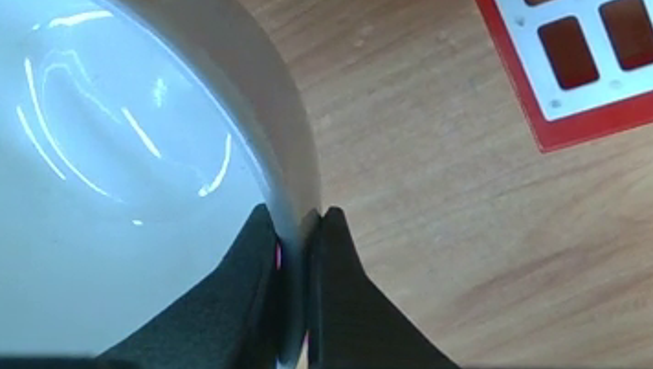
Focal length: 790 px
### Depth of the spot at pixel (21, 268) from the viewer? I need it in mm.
about 182mm

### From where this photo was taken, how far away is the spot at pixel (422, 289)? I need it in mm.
about 266mm

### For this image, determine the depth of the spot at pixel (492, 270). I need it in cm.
about 25.3cm

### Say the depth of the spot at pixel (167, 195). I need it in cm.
about 18.3cm

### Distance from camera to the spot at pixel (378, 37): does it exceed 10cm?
yes

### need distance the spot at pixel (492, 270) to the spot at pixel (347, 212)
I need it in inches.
about 2.0in

